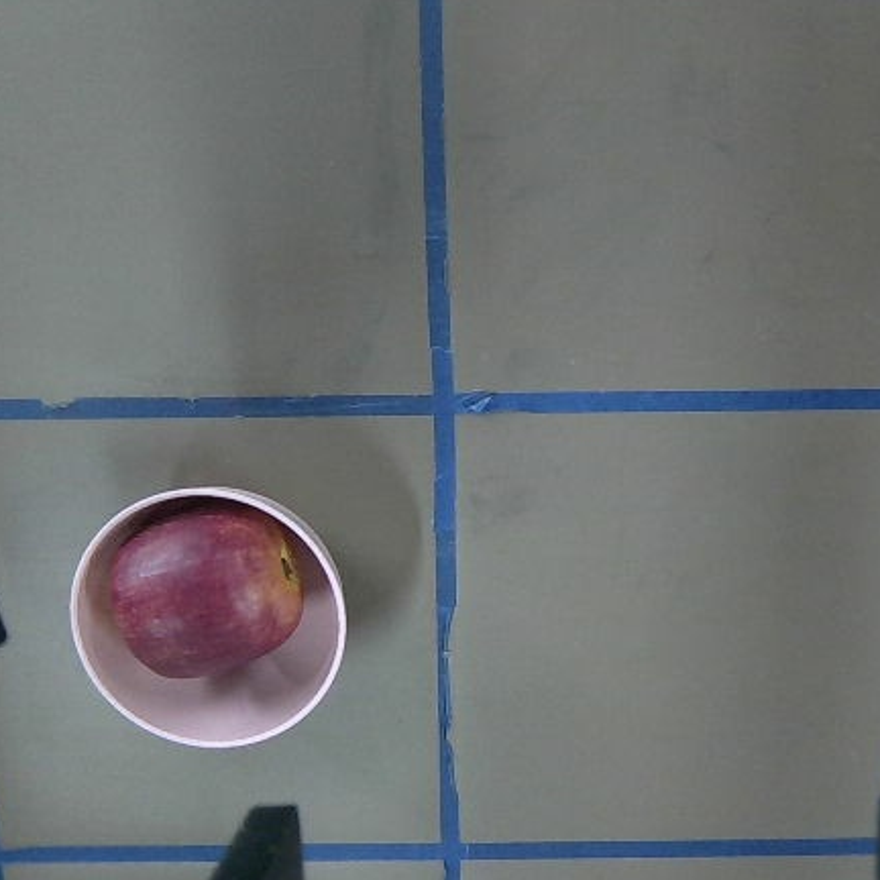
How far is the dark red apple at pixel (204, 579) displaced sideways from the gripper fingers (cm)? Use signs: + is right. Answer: -14.3
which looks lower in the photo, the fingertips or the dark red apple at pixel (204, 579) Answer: the fingertips
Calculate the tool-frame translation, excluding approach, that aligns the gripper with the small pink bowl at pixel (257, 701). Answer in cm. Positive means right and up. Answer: [-13.4, -7.4]
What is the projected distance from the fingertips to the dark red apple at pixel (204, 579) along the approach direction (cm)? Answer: 23.4
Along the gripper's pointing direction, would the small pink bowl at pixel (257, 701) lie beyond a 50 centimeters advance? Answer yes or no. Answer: no
